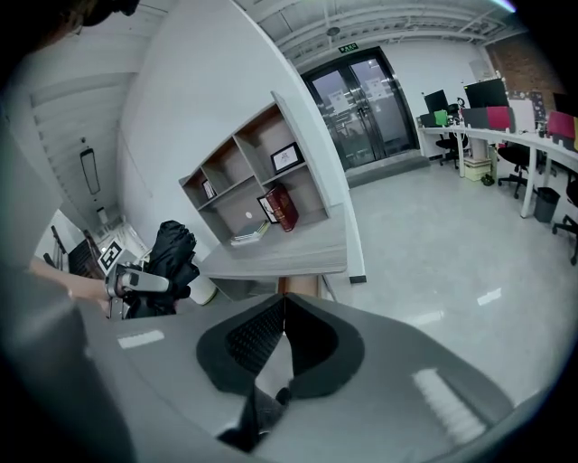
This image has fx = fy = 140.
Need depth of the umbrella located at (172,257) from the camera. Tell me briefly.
Depth: 19.8 cm.
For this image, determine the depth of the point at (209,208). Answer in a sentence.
It's roughly 103.2 cm from the lens.
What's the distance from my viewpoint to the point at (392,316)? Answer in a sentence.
The point at (392,316) sits about 66.9 cm away.
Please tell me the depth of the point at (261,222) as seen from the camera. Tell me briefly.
About 95.1 cm from the camera.
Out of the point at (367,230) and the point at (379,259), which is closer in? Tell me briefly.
The point at (379,259), it seems.
